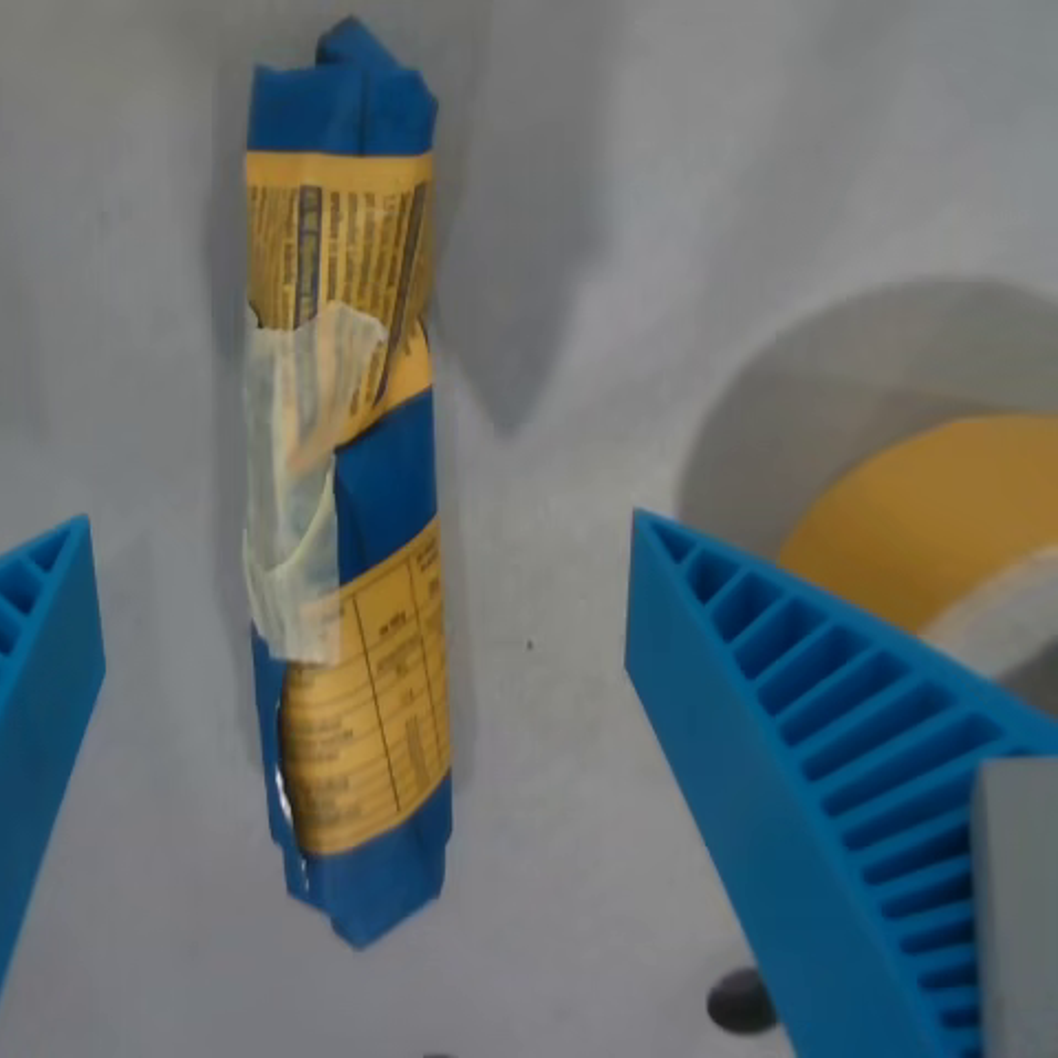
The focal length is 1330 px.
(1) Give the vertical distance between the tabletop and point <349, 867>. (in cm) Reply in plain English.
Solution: It's 3cm up.
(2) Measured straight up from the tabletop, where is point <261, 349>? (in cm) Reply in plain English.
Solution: Its height is 3cm.
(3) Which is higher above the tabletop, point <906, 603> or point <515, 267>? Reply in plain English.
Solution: Point <906, 603> is higher.
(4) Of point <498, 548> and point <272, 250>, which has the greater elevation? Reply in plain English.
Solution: It's point <272, 250>.
